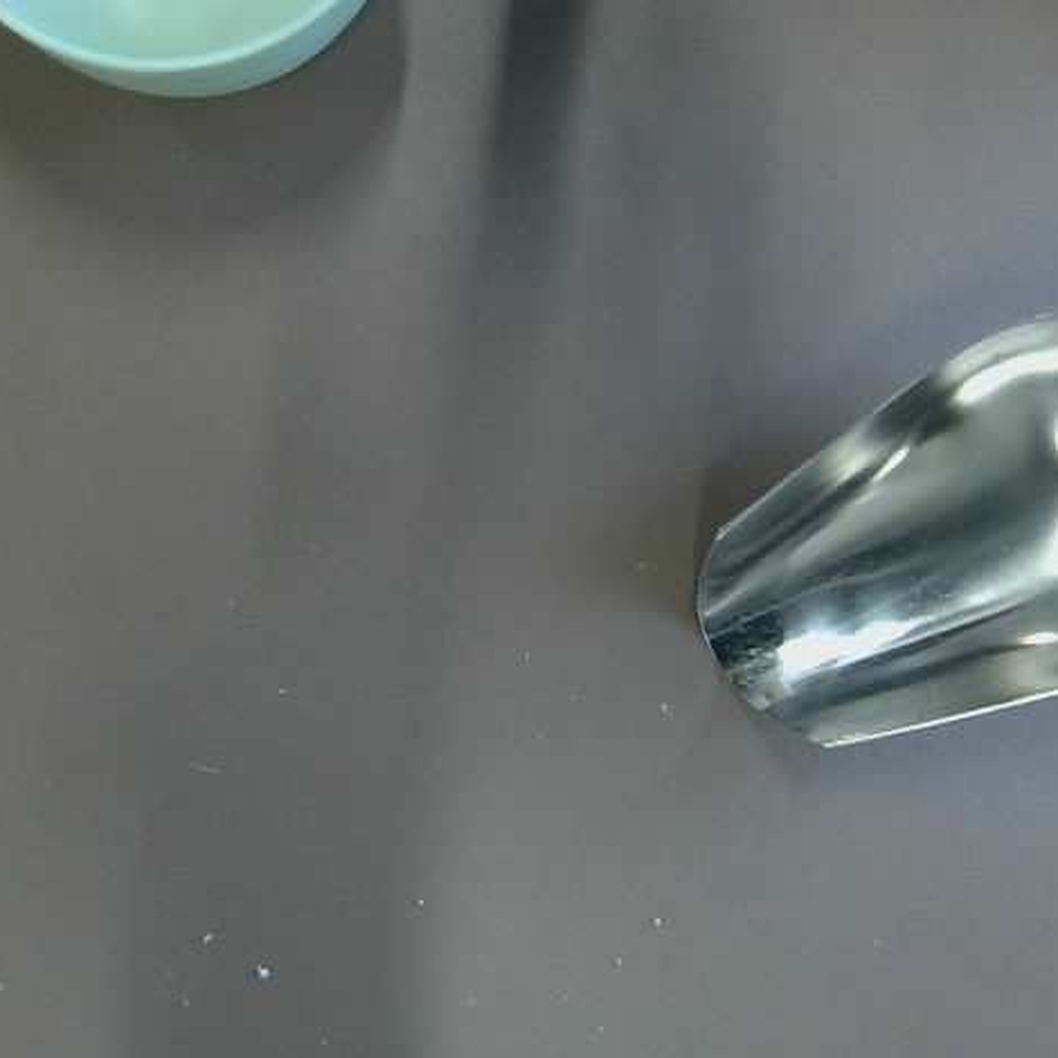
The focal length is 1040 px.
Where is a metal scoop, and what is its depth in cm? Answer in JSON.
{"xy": [953, 554], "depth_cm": 29.1}
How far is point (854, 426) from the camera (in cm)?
29.7
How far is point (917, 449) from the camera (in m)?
0.291
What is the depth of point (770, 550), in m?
0.299
